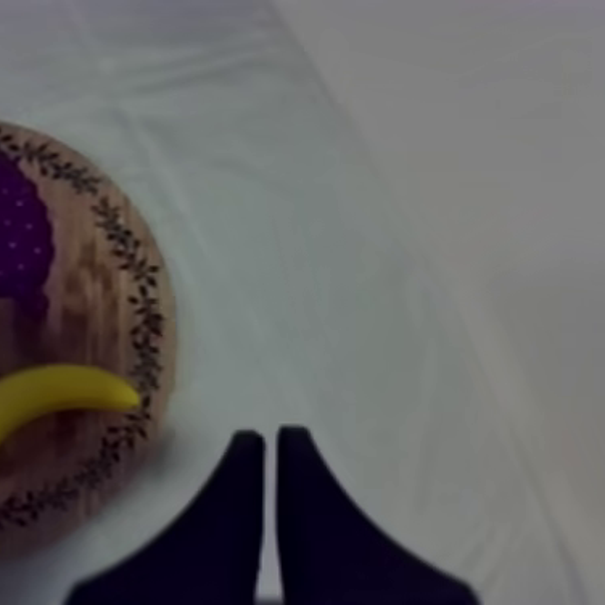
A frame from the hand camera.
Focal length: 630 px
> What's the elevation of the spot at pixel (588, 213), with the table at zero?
15.1 centimeters.
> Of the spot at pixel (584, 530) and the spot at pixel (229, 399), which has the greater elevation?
The spot at pixel (584, 530).
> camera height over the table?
42.2 centimeters.
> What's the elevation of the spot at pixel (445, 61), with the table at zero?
10.3 centimeters.
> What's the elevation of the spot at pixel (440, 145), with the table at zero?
5.8 centimeters.
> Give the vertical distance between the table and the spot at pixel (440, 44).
10.9 centimeters.
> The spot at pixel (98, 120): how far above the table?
0.0 centimeters.
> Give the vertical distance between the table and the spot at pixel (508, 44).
16.2 centimeters.
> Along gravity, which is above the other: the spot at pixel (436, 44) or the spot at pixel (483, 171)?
The spot at pixel (436, 44).
